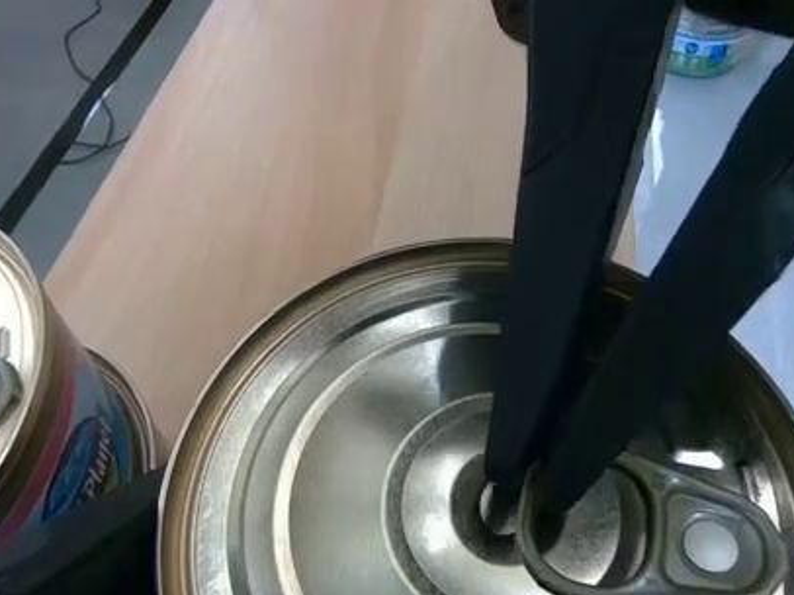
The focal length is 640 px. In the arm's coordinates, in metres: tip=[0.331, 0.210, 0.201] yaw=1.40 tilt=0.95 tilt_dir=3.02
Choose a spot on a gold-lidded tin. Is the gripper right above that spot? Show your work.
Gold-lidded tin: at (472, 511)
Spot straight below the gripper: (478, 470)
Gap right in the picture ~ -0.002 m
Gap up in the picture ~ -0.017 m
Picture right, in the arm's axes = (cos(yaw), sin(yaw)) = (cos(1.40), sin(1.40)) = (0.170, 0.985)
Picture up, in the arm's axes = (-sin(yaw), cos(yaw)) = (-0.985, 0.170)
Move = gap right * picture right + gap up * picture up = -0.002 * (0.170, 0.985) + (-0.017) * (-0.985, 0.170) = (0.016, -0.005) m
New position = tip + move = (0.331, 0.210) + (0.016, -0.005) = (0.347, 0.205) m
Distance to move = sqrt(0.016**2 + (-0.005)**2) = 0.017 m
Lined up (within 0.02 m)? 0.017 < 0.02, so yes
